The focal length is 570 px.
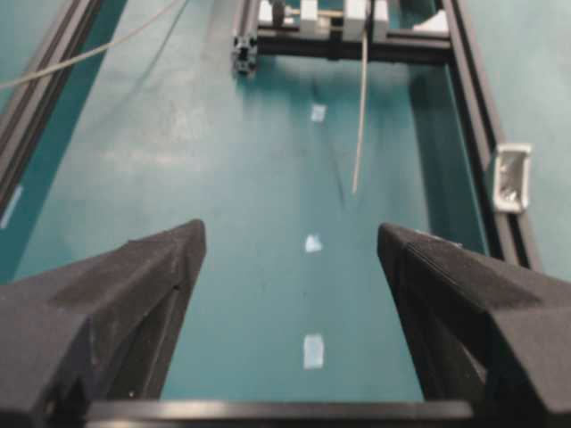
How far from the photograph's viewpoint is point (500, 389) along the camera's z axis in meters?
0.087

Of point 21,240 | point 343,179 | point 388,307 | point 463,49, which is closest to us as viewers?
point 388,307

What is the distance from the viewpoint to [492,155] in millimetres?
326

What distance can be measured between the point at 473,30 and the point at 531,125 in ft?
0.288

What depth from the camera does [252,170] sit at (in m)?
0.388

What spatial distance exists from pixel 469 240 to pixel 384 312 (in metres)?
0.079

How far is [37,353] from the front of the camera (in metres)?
0.091

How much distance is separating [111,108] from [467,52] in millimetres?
274

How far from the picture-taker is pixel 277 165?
0.392 meters

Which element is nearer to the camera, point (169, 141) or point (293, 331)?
point (293, 331)

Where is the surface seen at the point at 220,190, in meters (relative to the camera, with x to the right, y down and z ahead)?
(-0.037, -0.013, 0.376)

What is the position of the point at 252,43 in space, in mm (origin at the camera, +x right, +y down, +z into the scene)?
(-19, -129, 437)

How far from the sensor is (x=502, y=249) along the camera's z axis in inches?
12.07

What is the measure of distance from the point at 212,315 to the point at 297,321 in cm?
4.7

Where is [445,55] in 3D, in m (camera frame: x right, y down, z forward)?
(0.133, -0.122, 0.446)

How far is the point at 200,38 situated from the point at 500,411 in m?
0.447

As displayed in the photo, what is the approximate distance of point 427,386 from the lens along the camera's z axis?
12.4 centimetres

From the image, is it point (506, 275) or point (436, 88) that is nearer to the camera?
point (506, 275)

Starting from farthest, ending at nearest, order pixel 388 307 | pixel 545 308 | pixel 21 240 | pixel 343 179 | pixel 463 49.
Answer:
pixel 463 49 → pixel 343 179 → pixel 21 240 → pixel 388 307 → pixel 545 308

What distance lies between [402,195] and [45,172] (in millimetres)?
240

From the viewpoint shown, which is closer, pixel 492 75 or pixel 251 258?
pixel 251 258

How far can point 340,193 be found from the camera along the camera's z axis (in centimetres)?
37.7

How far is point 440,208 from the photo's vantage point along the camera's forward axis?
370 millimetres
